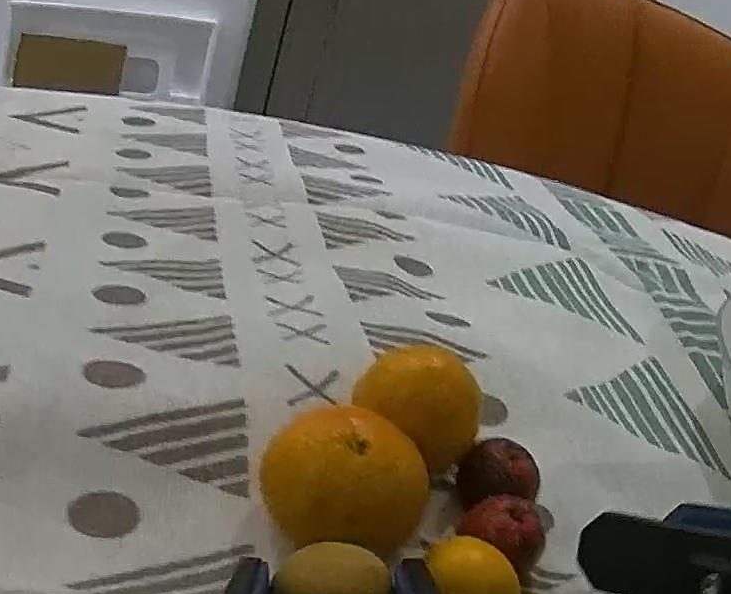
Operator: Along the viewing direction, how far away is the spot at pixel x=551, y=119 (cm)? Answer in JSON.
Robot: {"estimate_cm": 71.1}
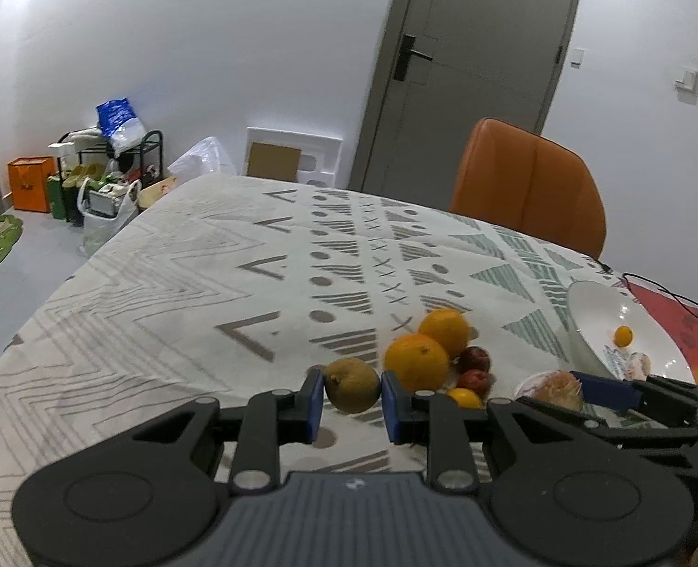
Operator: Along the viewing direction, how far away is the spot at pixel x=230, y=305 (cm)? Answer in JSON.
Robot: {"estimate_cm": 24.9}
